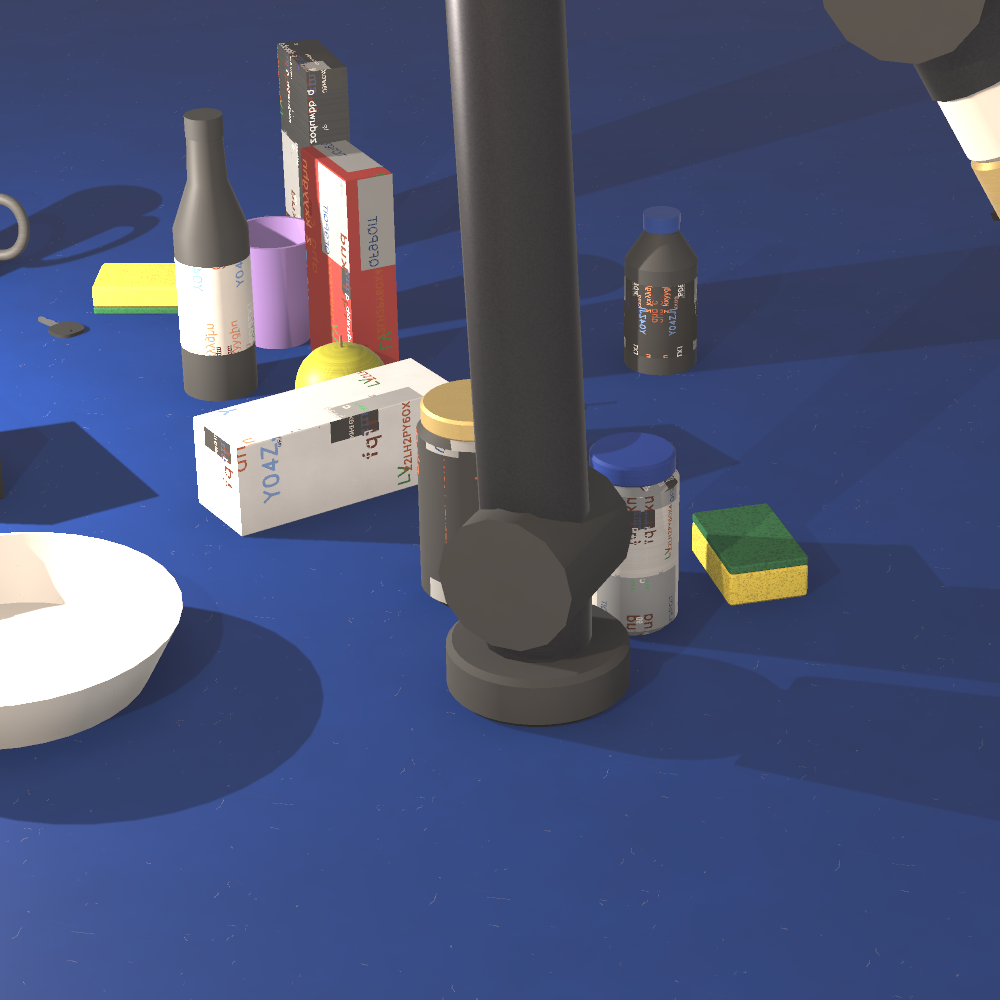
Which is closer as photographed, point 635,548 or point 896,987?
point 896,987

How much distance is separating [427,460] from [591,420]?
13.40 inches

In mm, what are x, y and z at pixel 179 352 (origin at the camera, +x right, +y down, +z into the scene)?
(-268, -123, 2345)

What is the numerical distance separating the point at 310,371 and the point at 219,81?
0.912 meters

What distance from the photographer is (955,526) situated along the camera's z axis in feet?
6.681

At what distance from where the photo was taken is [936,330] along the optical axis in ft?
7.742

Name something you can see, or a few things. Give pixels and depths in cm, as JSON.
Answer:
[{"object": "key", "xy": [63, 328], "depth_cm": 238.7}, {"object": "sponge", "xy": [749, 554], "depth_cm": 193.7}]

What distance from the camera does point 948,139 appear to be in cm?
279.0

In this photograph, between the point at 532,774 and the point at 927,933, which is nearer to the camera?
the point at 927,933

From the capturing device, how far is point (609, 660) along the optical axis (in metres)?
1.800

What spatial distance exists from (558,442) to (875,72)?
1367mm

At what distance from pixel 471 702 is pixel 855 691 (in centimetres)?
25.1

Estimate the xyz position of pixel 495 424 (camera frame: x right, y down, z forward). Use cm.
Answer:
(-0.3, -4.7, 173.3)

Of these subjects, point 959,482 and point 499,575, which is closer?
point 499,575

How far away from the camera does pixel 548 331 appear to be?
1703 mm

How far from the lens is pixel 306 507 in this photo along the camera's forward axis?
206.2cm

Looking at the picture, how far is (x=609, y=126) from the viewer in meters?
2.843

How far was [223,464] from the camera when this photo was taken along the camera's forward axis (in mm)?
2035
